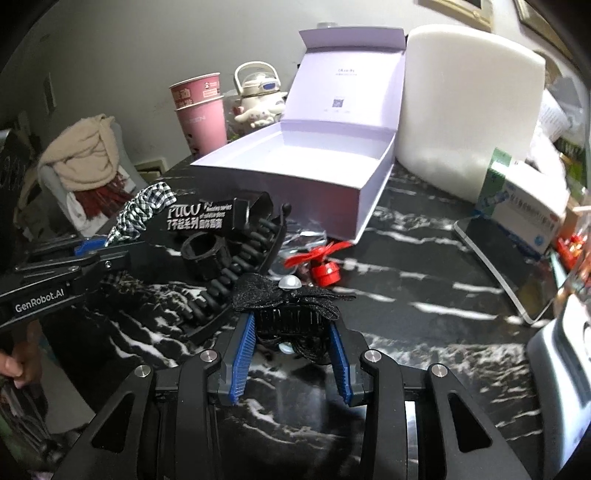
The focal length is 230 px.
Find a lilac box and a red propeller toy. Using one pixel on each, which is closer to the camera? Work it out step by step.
Lilac box: pixel (325, 160), depth ≈ 35.2 cm
Red propeller toy: pixel (325, 272), depth ≈ 16.4 cm
Depths: 16.4 < 35.2
Closer to the camera: red propeller toy
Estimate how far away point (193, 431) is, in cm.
4.0
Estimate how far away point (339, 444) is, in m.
0.093
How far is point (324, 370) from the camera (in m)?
0.130
